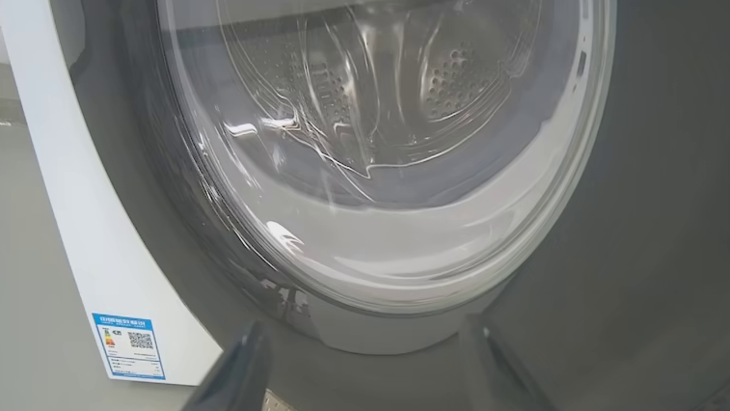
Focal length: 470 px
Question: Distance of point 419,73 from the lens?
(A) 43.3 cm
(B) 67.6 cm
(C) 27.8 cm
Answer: A

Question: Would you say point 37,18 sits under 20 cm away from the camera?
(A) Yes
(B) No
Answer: B

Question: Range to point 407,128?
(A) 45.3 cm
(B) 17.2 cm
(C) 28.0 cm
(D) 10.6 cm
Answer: A

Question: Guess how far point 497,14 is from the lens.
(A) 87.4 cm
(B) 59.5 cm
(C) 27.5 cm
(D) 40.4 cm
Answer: D

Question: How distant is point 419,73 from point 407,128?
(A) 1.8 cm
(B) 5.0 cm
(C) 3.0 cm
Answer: B

